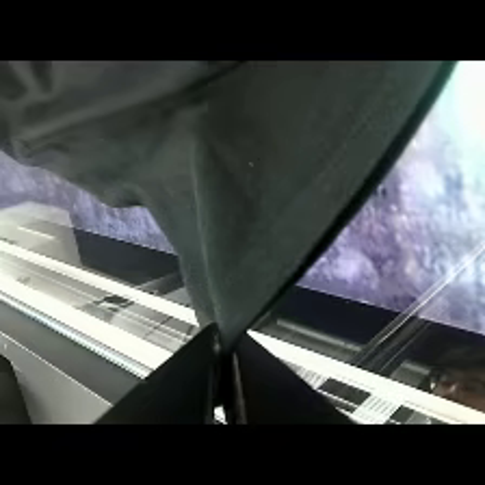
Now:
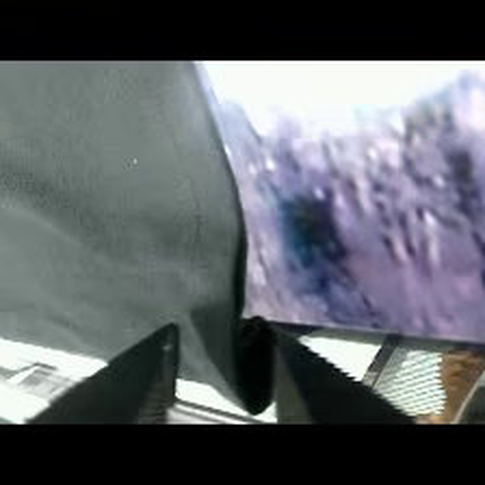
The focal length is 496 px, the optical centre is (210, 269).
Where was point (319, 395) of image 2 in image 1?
on the gripper
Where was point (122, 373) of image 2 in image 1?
on the gripper
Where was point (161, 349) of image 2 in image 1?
on the gripper
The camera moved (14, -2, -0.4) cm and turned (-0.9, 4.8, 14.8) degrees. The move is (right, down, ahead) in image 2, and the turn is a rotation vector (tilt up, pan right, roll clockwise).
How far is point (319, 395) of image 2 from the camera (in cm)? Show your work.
Match in image 1: it moves with the camera, so can't triangulate
Depth ≈ 11.3 cm
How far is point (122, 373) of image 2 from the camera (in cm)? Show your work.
Match in image 1: it moves with the camera, so can't triangulate
Depth ≈ 12.2 cm
